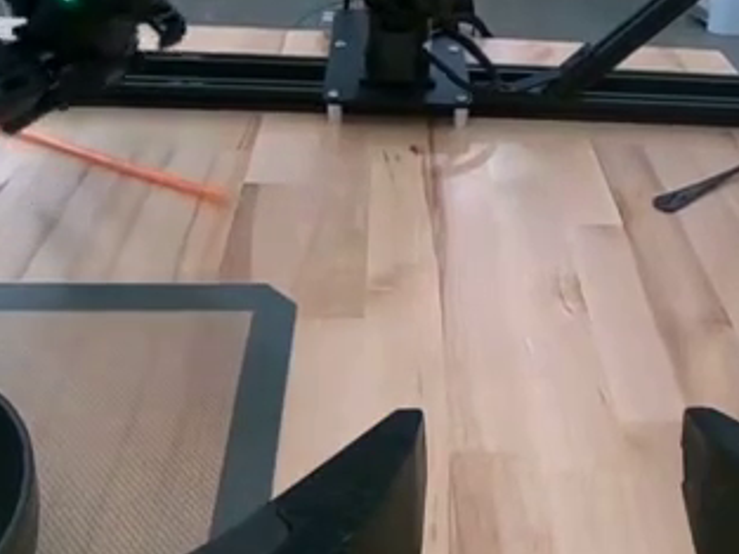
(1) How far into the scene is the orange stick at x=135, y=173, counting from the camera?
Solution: 59.4 cm.
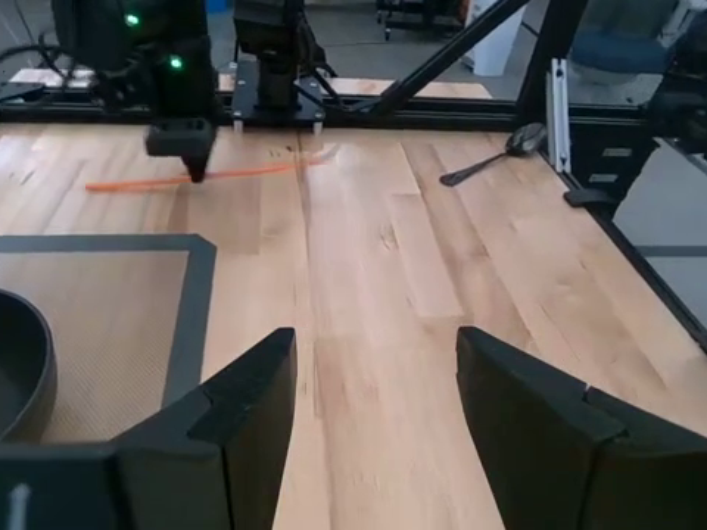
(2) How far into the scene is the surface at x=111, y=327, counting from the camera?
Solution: 37.2 cm.
